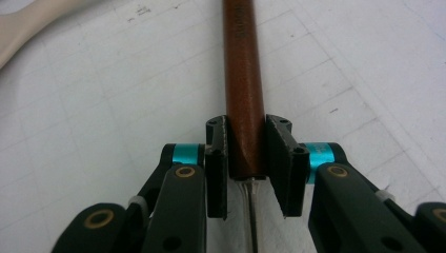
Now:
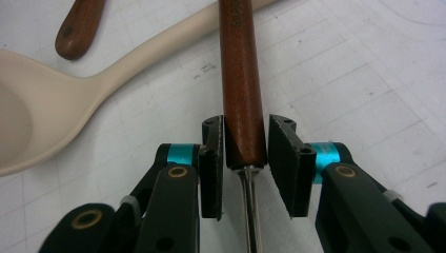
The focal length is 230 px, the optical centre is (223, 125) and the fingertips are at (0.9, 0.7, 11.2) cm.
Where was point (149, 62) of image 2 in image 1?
[79, 1]
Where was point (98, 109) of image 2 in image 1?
[19, 50]
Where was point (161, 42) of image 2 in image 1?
out of view
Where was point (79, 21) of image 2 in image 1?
out of view
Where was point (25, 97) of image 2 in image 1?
out of view
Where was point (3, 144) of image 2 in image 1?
out of view
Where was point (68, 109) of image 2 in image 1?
out of view
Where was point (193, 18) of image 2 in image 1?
out of view
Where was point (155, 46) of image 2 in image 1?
out of view
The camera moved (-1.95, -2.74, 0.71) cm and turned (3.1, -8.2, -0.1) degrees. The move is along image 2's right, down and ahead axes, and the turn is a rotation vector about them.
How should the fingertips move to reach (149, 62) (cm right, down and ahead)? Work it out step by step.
In image 1: (79, 1)
Lens distortion: small
With the camera's turn undone = (79, 1) rotated by (-3.1, 8.2, 0.1) degrees = (124, 25)
Disparity in y = 25 - 62 = -37 px
Pixels from centre = 25 - 125 = -100 px
Depth = (focal length * move down - pixels from centre * move ahead) / disparity = (230 * (-2.74) - (-100) * 0.71) / (-37) = (-630.2 - (-71)) / (-37) = -559.2 / (-37) = 15.1 cm
Right of the camera = (x - centre x) * depth / focal length = (149 - 223) * 15.1 / 230 = -4.9 cm
Down from the camera = (y - centre y) * depth / focal length = (62 - 125) * 15.1 / 230 = -4.1 cm
Offset = (right, down, depth) - fingertips = (-4.9, -4.1, 15.1) - (0.9, 0.7, 11.2) = (-5.8, -4.8, 3.9) cm
Between the fingers? no
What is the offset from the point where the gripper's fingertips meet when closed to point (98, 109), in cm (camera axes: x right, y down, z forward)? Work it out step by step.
In image 1: (19, 50)
Lens distortion: small
With the camera's turn undone = (19, 50) rotated by (-3.1, 8.2, 0.1) degrees = (74, 70)
Disparity in y = 70 - 109 = -39 px
Pixels from centre = 70 - 125 = -55 px
Depth = (focal length * move down - pixels from centre * move ahead) / disparity = (230 * (-2.74) - (-55) * 0.71) / (-39) = (-630.2 - (-39.05)) / (-39) = -591.15 / (-39) = 15.2 cm
Right of the camera = (x - centre x) * depth / focal length = (98 - 223) * 15.2 / 230 = -8.3 cm
Down from the camera = (y - centre y) * depth / focal length = (109 - 125) * 15.2 / 230 = -1.1 cm
Offset = (right, down, depth) - fingertips = (-8.3, -1.1, 15.2) - (0.9, 0.7, 11.2) = (-9.2, -1.8, 4.0) cm
Between the fingers? no
